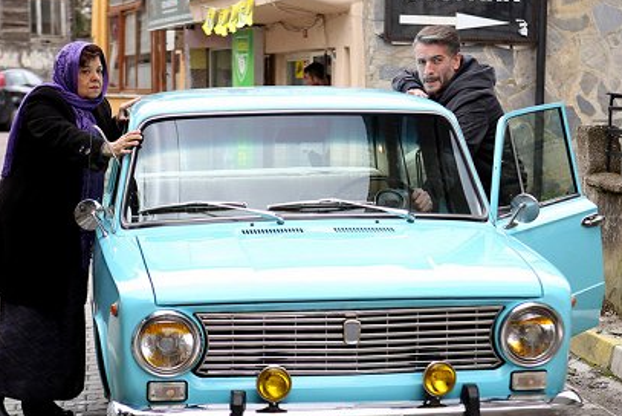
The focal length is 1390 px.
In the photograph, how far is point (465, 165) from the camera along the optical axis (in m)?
6.44

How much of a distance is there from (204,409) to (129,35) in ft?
70.6

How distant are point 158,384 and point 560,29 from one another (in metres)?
11.4

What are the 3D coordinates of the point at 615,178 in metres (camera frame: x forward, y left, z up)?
(9.94, -2.18, 0.21)

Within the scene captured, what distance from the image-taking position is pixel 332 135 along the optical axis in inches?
246

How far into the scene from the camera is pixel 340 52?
16.2 meters

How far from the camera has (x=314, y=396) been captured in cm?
511

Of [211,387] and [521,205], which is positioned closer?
[211,387]

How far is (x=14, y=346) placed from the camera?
6.68 meters

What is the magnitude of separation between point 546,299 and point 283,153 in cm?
146

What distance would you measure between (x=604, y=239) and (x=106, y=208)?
474 cm

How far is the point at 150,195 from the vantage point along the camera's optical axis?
6132 millimetres

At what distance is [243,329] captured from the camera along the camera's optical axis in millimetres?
5109

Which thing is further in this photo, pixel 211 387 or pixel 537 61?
pixel 537 61

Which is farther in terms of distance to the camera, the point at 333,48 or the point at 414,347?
the point at 333,48

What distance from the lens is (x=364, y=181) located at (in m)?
6.21

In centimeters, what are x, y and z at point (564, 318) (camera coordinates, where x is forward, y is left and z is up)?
(534, -98, -43)

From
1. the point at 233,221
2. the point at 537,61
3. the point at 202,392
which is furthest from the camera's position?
the point at 537,61

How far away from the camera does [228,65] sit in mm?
21228

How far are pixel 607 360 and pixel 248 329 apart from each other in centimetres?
398

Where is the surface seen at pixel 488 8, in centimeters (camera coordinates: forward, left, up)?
(1536, -196, 220)

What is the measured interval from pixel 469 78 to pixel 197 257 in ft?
8.74

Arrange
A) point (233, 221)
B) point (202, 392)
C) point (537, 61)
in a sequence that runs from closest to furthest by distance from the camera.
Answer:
point (202, 392) → point (233, 221) → point (537, 61)
